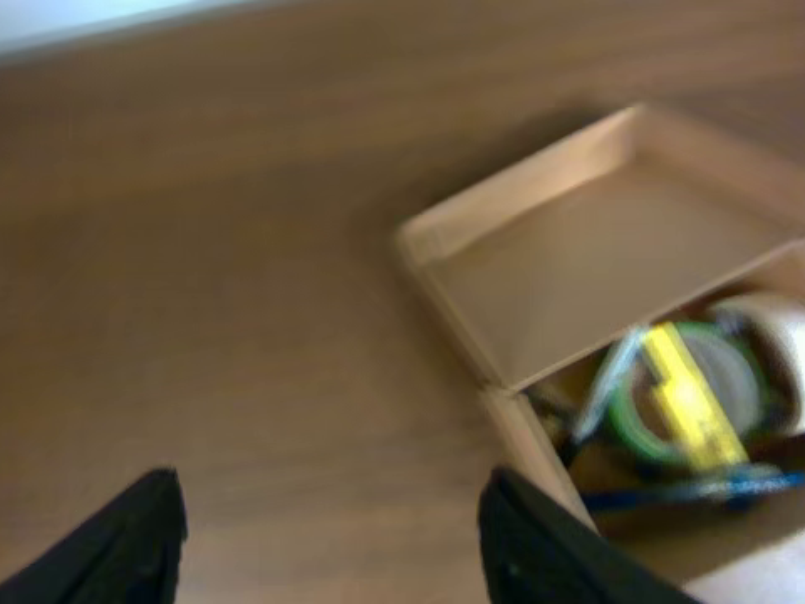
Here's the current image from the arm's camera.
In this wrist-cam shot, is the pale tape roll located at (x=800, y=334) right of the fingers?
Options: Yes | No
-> Yes
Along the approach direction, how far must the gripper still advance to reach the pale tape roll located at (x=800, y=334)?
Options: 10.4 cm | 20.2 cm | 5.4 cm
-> 20.2 cm
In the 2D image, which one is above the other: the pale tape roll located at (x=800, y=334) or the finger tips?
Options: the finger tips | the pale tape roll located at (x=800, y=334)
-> the pale tape roll located at (x=800, y=334)
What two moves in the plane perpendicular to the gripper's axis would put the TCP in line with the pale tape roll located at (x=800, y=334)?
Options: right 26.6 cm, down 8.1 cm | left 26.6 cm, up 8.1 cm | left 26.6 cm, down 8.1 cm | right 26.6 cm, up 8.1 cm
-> right 26.6 cm, down 8.1 cm
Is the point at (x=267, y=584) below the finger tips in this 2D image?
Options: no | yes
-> yes
